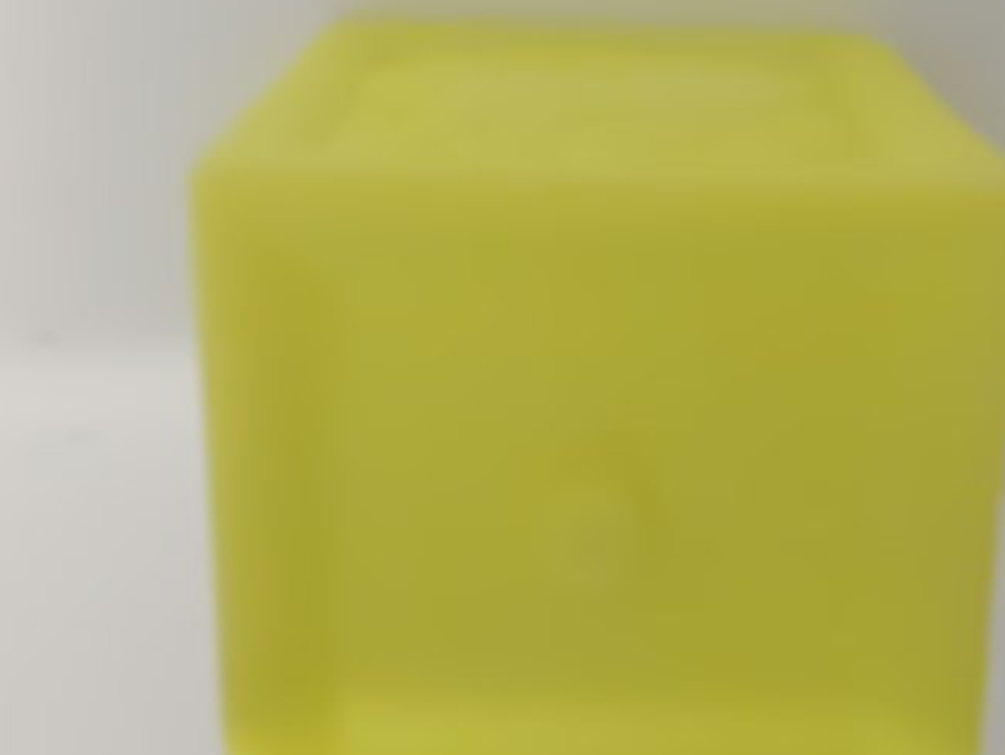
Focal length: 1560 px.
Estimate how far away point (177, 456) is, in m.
0.16
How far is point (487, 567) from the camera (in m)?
0.11
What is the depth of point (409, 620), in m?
0.11
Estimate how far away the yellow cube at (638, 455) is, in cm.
10.7
